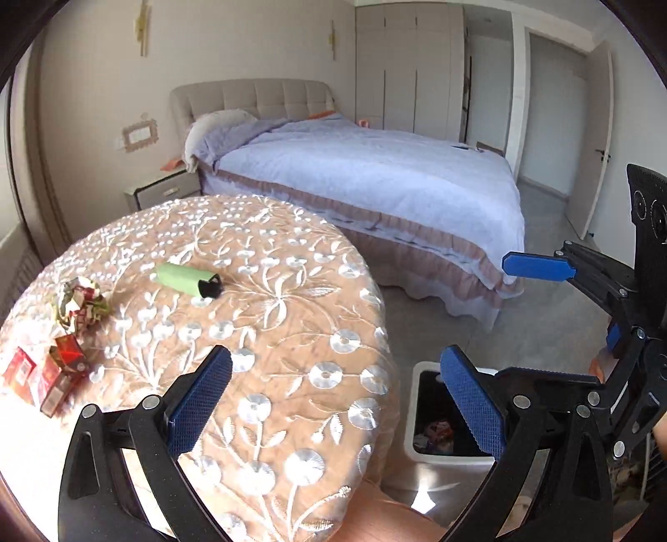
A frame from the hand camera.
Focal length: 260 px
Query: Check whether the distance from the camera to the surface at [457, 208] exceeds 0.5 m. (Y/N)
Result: Y.
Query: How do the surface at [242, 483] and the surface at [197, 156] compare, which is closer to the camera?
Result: The surface at [242, 483].
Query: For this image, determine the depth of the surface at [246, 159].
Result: 1.2 m.
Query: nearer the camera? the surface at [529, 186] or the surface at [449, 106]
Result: The surface at [449, 106].
